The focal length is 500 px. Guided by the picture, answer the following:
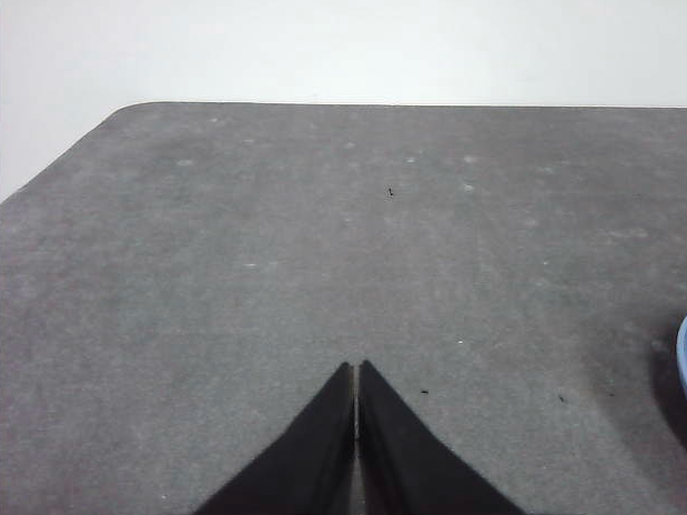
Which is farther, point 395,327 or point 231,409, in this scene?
point 395,327

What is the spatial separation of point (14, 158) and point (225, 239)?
52.6 centimetres

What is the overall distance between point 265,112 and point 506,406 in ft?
1.760

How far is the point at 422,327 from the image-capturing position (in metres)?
0.317

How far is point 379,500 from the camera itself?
9.3 cm

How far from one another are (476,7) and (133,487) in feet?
2.152

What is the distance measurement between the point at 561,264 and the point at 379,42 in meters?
0.430

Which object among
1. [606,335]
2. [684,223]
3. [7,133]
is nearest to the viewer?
[606,335]

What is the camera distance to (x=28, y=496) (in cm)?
22.4

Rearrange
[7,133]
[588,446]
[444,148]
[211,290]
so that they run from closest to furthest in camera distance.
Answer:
1. [588,446]
2. [211,290]
3. [444,148]
4. [7,133]

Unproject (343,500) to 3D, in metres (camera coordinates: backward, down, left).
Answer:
(-0.104, 0.050, 0.000)

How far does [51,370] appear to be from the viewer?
0.288m

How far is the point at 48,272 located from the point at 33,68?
1.495ft

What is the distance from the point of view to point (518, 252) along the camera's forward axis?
39.3cm

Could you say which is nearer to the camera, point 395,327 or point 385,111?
point 395,327

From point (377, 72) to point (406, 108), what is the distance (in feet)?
0.205

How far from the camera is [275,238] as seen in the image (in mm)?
410

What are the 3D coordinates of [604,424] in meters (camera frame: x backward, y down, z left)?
(-0.255, 0.085, -0.133)

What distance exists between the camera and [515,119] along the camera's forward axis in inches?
26.39

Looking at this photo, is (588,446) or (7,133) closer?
(588,446)

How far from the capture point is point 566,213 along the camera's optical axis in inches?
17.64

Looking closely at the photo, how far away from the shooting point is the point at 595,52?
0.681m

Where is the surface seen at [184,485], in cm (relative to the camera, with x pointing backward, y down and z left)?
(-22.8, 10.2, 7.1)
